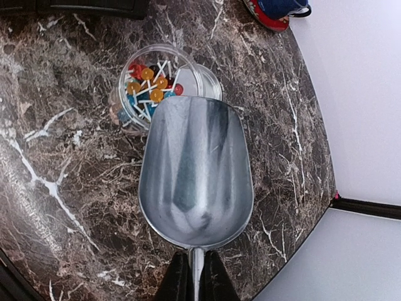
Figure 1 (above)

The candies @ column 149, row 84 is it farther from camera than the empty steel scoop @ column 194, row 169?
Yes
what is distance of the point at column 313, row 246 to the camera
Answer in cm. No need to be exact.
52 centimetres
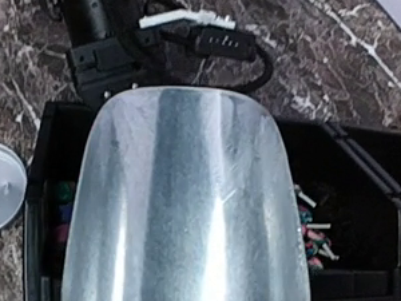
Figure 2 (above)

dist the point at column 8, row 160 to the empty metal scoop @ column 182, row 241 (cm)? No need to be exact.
33 centimetres
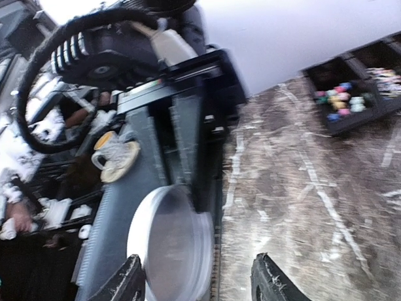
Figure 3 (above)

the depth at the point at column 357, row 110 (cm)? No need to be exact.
37 centimetres
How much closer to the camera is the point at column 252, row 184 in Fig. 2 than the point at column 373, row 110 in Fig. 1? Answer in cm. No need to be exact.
28 centimetres
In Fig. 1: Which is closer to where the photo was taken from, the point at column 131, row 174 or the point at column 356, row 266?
The point at column 131, row 174
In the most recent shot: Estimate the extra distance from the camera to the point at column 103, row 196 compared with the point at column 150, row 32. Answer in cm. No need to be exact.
67 centimetres
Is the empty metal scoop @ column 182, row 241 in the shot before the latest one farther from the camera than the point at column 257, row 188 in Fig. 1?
No
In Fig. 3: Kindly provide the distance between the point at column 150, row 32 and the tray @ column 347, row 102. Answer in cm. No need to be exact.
46 centimetres
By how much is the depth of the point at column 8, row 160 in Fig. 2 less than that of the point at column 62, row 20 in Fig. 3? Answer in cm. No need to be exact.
14 centimetres
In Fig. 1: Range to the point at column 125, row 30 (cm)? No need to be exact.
26 centimetres
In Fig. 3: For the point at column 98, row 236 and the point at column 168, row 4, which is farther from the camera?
The point at column 98, row 236
